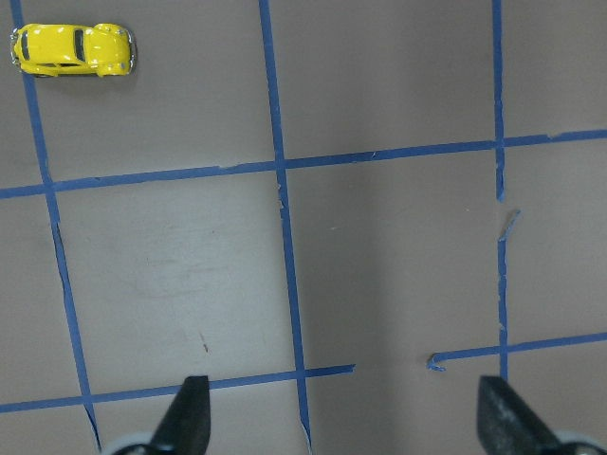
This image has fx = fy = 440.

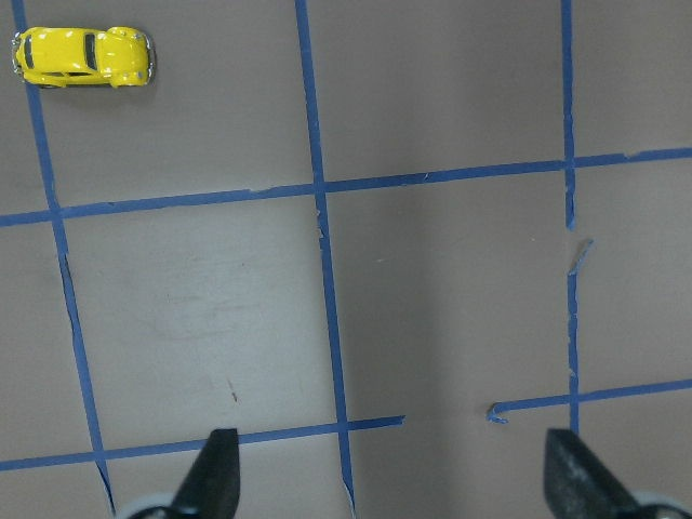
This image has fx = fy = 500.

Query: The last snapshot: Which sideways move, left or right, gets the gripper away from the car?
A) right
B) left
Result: A) right
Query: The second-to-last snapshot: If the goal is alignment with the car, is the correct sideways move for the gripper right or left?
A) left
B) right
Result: A) left
